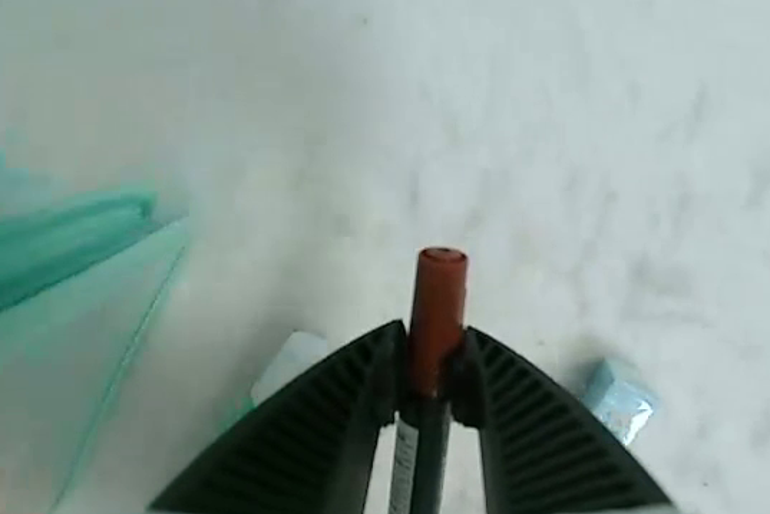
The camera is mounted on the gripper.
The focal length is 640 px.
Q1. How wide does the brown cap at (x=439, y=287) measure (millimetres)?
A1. It measures about 10 millimetres.

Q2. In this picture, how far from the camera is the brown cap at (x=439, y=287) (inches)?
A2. Roughly 5.0 inches from the viewpoint.

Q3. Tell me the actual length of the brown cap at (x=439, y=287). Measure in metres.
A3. Roughly 0.030 metres.

